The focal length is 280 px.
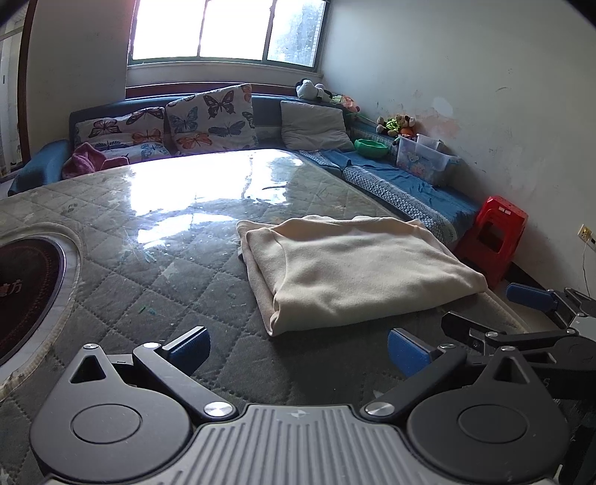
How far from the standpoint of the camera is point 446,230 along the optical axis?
125.0cm

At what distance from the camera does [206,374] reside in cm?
17.2

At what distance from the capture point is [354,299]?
0.217m

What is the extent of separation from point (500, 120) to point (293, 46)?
2215mm

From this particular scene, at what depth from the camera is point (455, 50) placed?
4.420 ft

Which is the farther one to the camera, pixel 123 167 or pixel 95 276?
pixel 123 167

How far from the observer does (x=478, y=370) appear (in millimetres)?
77

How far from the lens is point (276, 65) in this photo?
92.81 inches

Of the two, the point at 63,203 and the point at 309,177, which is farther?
the point at 309,177

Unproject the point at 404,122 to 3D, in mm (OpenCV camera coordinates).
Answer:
(837, -1108, 1878)

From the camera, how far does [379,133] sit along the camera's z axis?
2.047 m

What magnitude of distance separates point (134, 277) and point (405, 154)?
6.466 feet

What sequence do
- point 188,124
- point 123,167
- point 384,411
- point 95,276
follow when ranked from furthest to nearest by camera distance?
1. point 188,124
2. point 123,167
3. point 95,276
4. point 384,411

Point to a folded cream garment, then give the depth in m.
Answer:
(358,269), 0.253 m

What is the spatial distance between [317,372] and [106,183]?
472 mm

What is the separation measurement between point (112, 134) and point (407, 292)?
176.2 cm

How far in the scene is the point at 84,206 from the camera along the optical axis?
333mm

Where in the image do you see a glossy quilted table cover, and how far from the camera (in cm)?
[157, 261], 26.1 cm

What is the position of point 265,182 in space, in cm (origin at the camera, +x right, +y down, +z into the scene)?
(-5.8, -14.1, 47.0)
